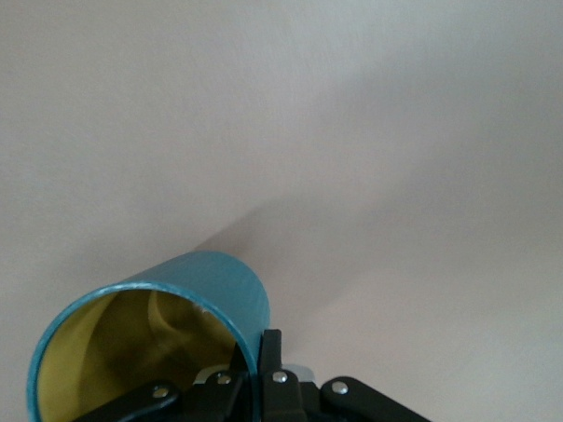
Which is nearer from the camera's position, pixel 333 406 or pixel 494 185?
pixel 333 406

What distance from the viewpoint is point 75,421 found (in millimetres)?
96

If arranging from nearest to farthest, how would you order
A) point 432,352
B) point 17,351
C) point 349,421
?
1. point 349,421
2. point 17,351
3. point 432,352

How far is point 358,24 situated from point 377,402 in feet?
0.699

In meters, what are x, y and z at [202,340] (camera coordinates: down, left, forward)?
(0.078, 0.047, 0.214)

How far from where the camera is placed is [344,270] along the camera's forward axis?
253 mm

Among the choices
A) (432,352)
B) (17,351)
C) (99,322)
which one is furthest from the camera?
(432,352)

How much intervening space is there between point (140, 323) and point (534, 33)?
1.008 feet

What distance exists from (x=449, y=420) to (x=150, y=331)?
24.7 centimetres

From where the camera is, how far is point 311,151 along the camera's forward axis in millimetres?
236

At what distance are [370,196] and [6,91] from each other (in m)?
0.232

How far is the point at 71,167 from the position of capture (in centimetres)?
22.2

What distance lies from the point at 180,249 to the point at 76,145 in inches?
3.51

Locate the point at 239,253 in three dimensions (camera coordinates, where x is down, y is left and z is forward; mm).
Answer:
(29, 28, 243)

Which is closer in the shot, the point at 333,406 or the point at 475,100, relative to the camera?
the point at 333,406

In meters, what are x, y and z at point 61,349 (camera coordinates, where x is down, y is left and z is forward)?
(0.053, 0.084, 0.137)

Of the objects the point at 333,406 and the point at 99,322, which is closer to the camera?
the point at 333,406

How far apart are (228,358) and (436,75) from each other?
223 mm

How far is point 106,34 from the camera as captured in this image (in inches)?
8.35

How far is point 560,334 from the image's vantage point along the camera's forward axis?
0.922ft

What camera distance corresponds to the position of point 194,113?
22.5 centimetres

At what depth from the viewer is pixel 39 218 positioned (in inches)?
8.79

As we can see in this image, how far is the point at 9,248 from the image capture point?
22.4 centimetres
